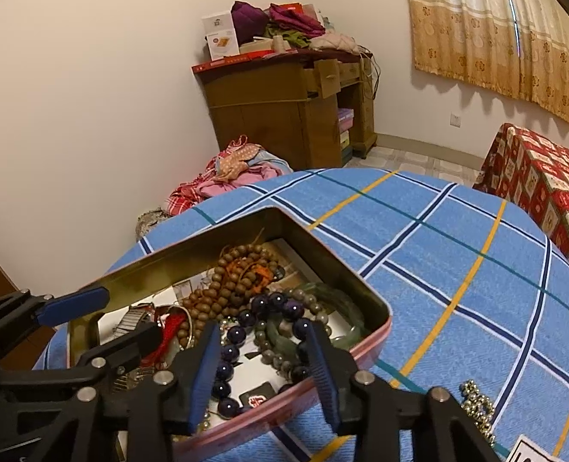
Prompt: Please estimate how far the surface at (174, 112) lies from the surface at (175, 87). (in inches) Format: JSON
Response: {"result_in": 5.1}

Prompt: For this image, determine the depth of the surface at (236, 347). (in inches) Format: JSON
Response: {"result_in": 6.4}

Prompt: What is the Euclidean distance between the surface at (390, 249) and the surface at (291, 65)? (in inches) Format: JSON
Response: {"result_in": 38.1}

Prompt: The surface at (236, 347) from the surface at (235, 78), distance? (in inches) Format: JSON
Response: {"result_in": 47.9}

